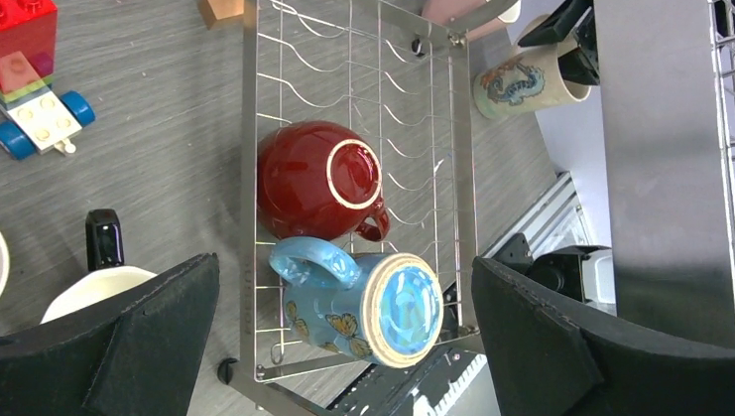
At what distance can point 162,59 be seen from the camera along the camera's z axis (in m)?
0.377

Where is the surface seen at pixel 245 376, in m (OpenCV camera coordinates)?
(-0.105, 0.144, 0.361)

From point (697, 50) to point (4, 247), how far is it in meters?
0.311

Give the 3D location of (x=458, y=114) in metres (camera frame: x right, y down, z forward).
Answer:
(0.114, -0.118, 0.546)

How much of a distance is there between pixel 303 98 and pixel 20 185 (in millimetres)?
268

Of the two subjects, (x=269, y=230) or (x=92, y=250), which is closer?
(x=92, y=250)

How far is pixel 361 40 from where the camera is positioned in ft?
1.731

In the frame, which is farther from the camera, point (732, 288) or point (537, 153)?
point (537, 153)

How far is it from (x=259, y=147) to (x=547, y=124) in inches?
24.19

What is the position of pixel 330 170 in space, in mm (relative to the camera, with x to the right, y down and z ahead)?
(-28, -29, 325)

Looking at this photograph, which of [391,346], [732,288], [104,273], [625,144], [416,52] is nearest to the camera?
[732,288]

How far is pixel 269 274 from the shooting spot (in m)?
0.424

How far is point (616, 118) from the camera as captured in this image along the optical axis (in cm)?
13.9

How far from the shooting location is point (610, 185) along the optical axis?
0.140m

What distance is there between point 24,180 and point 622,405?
0.385 metres

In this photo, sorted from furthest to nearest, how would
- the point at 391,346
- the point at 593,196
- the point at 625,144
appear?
the point at 593,196
the point at 391,346
the point at 625,144

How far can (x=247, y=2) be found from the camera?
14.58 inches

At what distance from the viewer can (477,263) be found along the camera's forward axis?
0.144 metres

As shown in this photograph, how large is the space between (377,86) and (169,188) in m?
0.284

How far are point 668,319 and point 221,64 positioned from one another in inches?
15.96

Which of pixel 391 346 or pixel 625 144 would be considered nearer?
pixel 625 144

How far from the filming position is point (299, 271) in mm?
347

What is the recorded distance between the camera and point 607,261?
50.2cm
